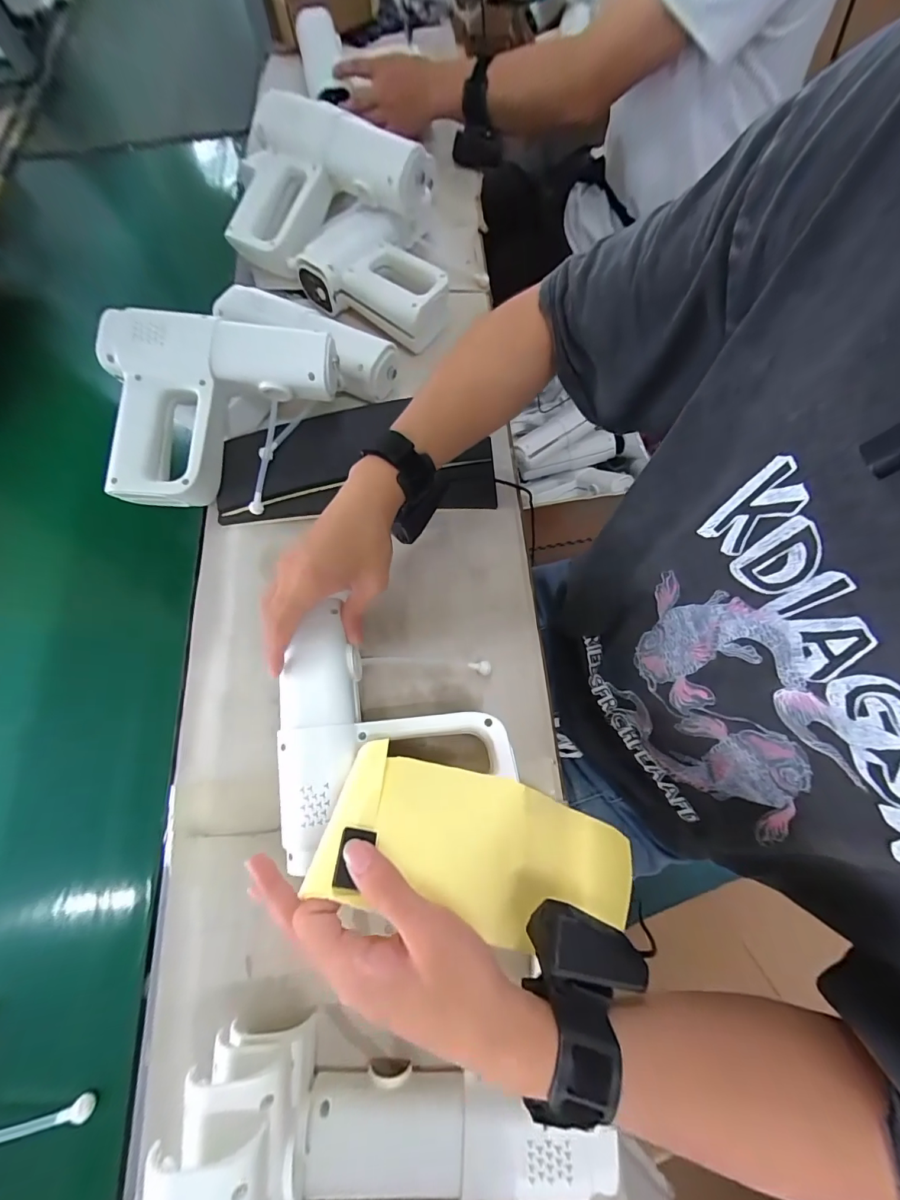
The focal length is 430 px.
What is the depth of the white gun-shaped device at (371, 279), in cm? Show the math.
Edge pixels: (297, 255), (445, 323)
Actual size ~ 19.9 cm
Apparent size = sqrt((445 - 297)**2 + (323 - 255)**2) = 163 px
Depth = focal length * actual size / apparent size = 430 * 19.9 / 163 = 52.5 cm
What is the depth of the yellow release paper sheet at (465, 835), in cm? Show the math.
Edge pixels: (331, 816), (632, 892)
Actual size ~ 22.0 cm
Apparent size = sqrt((632 - 331)**2 + (892 - 816)**2) = 310 px
Depth = focal length * actual size / apparent size = 430 * 22.0 / 310 = 30.5 cm
